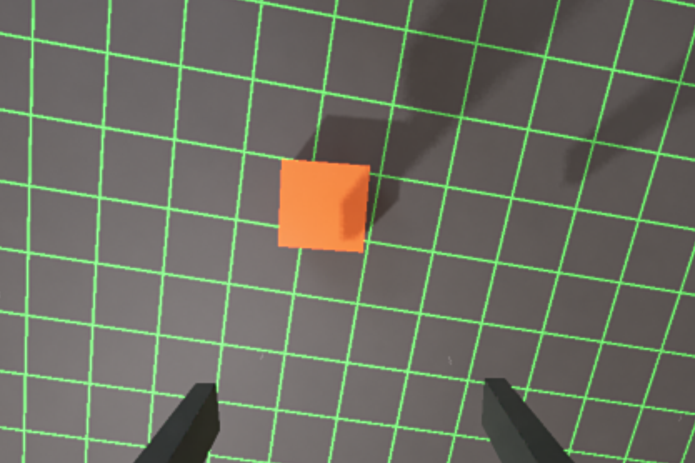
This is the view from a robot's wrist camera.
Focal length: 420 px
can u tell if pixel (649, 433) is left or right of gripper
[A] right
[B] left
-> [A] right
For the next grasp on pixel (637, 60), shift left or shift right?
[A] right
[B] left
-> [A] right
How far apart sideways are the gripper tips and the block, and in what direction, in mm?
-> left 10 mm
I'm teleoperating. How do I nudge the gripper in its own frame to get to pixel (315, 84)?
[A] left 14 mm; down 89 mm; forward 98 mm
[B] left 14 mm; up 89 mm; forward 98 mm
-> [B] left 14 mm; up 89 mm; forward 98 mm
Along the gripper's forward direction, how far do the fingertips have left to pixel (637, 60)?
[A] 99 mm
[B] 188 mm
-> [A] 99 mm
